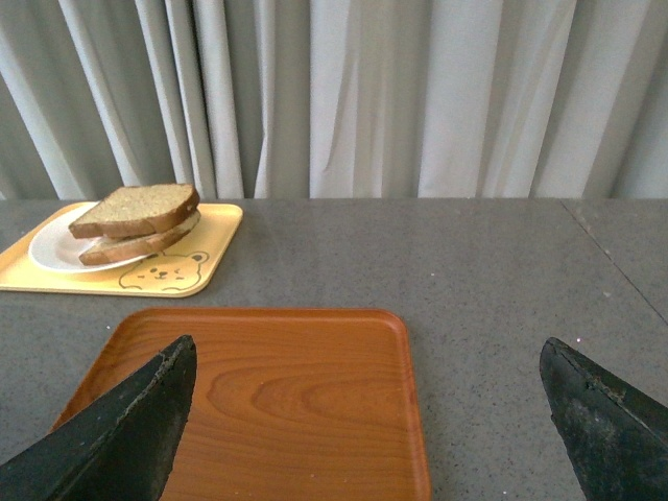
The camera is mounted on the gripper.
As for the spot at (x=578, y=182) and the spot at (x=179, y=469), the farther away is the spot at (x=578, y=182).
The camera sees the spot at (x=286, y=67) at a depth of 60.7 cm.
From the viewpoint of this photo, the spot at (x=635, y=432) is 7.1 cm away.
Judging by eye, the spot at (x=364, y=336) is 43.7 cm from the camera.
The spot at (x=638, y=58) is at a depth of 56.9 cm.
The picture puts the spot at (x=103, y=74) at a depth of 61.2 cm.
